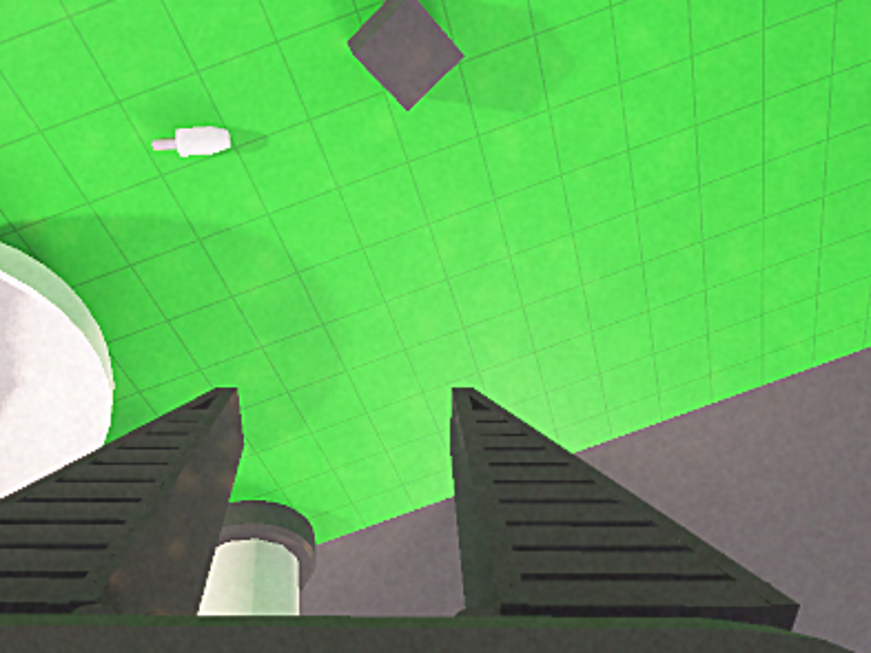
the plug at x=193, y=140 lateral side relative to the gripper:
Left
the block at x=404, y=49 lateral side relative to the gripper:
Right
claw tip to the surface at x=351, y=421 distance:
25 cm
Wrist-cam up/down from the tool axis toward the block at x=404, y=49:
Up
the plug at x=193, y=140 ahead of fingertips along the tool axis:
15 cm
